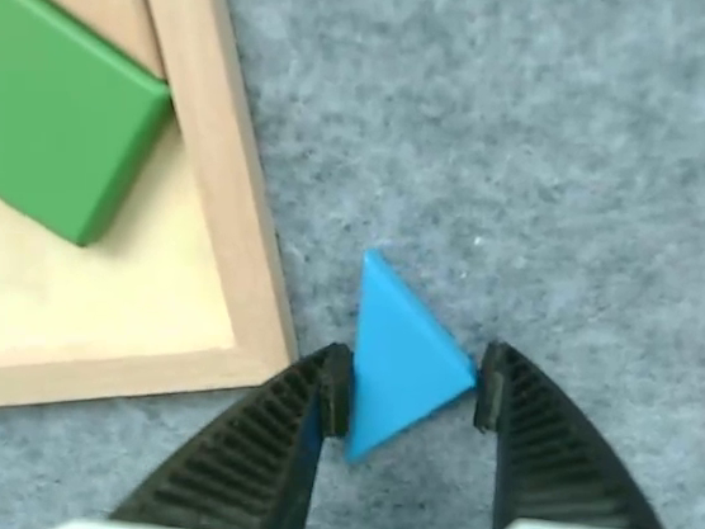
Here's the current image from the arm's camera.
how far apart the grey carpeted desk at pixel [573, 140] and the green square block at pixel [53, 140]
approximately 9 centimetres
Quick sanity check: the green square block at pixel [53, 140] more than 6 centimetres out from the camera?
yes
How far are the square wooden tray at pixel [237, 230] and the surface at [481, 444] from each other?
approximately 7 centimetres
